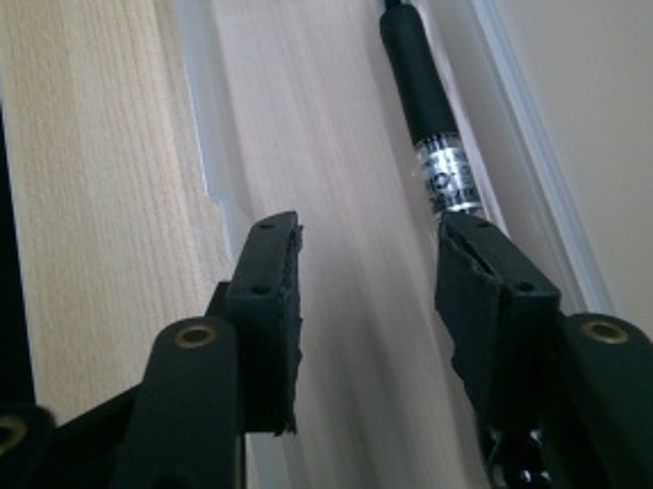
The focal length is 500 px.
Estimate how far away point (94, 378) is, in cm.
12.1
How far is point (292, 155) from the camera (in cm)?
13.4
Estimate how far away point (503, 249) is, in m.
0.08
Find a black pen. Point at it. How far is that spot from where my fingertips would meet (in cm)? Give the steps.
Where the fingertips would meet: pixel (365, 244), depth ≈ 11.2 cm
Black pen: pixel (442, 160), depth ≈ 10.2 cm
Forward = object depth − fingertip depth = 10.2 − 11.2 = -1.0 cm
Right of the fingertips ≈ 1.5 cm
Down from the fingertips ≈ -1.8 cm
Total distance = √(forward² + right² + down²) = √((-1.0)² + 1.5² + (-1.8)²) = 2.5 cm
